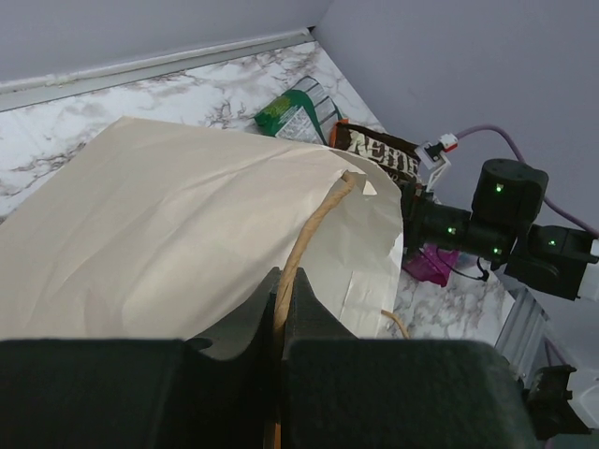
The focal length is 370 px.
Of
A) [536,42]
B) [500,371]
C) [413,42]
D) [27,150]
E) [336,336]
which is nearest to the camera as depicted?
[500,371]

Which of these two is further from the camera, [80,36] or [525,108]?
[525,108]

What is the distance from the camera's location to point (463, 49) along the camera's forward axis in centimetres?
66.1

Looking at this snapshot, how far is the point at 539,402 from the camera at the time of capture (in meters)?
0.517

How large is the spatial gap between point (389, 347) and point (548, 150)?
2.514 ft

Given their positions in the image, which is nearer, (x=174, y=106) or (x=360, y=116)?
(x=174, y=106)

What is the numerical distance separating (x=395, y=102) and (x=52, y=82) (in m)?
0.618

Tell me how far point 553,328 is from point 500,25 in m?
0.631

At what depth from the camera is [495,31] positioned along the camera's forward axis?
0.618 metres

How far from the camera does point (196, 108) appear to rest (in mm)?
551

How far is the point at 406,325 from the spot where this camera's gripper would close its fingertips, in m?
0.498

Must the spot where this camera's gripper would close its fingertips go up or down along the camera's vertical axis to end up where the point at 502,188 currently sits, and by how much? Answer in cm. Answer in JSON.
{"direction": "up", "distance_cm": 6.5}

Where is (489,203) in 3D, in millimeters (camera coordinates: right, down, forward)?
(221, -31, 434)

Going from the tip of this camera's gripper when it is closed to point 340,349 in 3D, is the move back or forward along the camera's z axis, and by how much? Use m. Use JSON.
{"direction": "back", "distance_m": 0.117}

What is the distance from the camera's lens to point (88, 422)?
0.094 ft

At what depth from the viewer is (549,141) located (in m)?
0.641

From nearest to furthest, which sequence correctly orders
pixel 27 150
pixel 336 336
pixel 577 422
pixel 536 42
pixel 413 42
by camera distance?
1. pixel 336 336
2. pixel 27 150
3. pixel 577 422
4. pixel 536 42
5. pixel 413 42

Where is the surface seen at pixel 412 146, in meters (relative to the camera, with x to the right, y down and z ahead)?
(0.176, -0.134, 0.591)

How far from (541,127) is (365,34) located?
0.389 metres

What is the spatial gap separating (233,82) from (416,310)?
49.2 centimetres

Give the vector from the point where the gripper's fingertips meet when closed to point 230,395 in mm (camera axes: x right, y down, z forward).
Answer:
(-3, 4, -100)

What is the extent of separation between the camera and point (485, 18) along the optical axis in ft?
2.033

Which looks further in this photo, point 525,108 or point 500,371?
point 525,108

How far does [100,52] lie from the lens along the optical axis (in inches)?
19.20

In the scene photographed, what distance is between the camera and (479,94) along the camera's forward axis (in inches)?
26.67

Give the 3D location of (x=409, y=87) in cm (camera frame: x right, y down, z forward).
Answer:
(22.0, -29.4, 75.5)

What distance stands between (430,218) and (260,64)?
421 millimetres
